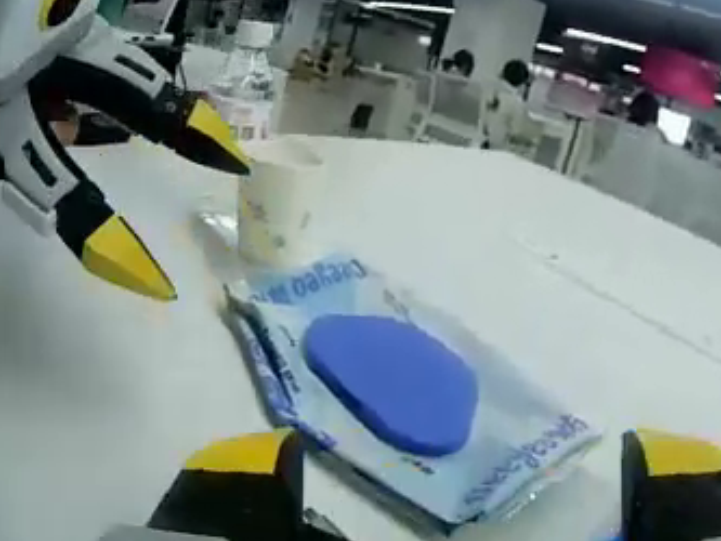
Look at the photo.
> Which sits further from the lens, the surface at (501, 16) or the surface at (689, 249)? Tell me briefly.
The surface at (501, 16) lies farther out.
> Okay, the surface at (546, 332) versus the surface at (143, 271): which one's closer to the camera? Tell me briefly.
The surface at (143, 271), by the look of it.
> Compute the depth of the surface at (57, 252) in camera coordinates. Tell me briefly.
It's about 30.0 cm away.
> In this picture, how far from the camera is the surface at (613, 539)? Tell me briefly.
About 13.5 cm.
> What's the camera depth reading for the surface at (260, 5)? Tell me briefly.
Looks like 469.3 cm.
